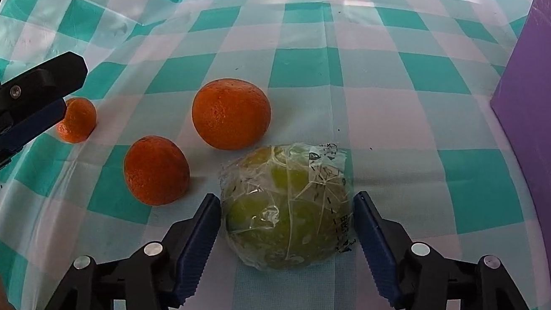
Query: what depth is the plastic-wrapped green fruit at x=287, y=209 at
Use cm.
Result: about 9.2 centimeters
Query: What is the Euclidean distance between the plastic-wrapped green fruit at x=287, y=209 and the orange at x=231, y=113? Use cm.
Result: about 6.1 centimeters
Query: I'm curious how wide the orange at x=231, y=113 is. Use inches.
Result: about 1.7 inches
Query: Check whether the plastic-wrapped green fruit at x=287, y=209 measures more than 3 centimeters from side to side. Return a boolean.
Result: true
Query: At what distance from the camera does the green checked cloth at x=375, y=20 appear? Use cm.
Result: about 26.1 centimeters
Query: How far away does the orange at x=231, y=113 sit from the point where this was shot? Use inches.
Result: about 5.1 inches
